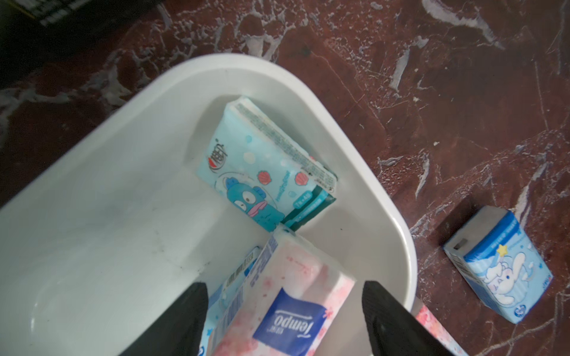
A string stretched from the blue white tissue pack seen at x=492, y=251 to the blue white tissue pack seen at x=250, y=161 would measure 20cm.
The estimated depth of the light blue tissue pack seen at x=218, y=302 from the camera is 13cm.
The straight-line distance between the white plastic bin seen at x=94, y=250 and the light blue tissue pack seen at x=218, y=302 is 10cm.
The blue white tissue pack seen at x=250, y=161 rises 5cm from the table.
